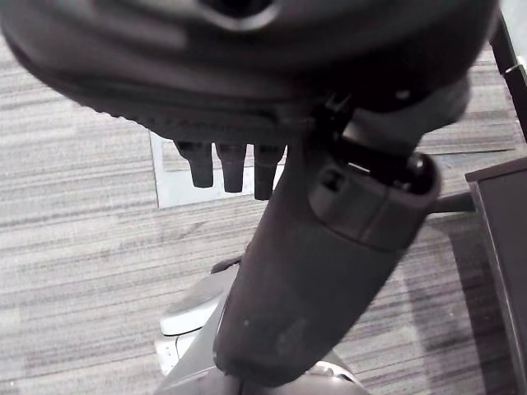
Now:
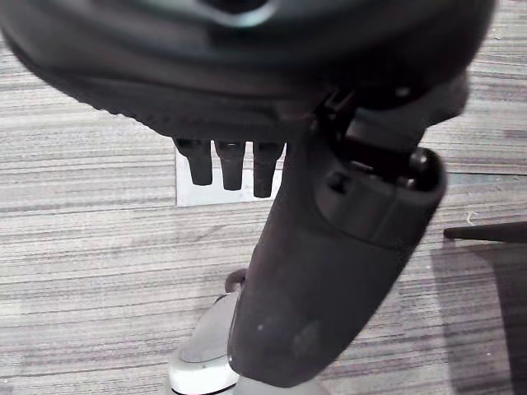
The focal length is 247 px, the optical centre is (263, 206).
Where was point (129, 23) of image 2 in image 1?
on the gripper
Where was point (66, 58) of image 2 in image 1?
on the gripper
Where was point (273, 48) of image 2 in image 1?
on the gripper
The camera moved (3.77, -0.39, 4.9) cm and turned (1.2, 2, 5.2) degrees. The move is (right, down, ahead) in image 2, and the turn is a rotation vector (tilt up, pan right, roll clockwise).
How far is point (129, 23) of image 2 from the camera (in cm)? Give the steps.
In image 1: it moves with the camera, so can't triangulate
Depth by eye ~ 3.9 cm
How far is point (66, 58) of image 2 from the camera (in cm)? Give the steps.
In image 1: it moves with the camera, so can't triangulate
Depth by eye ~ 4.4 cm
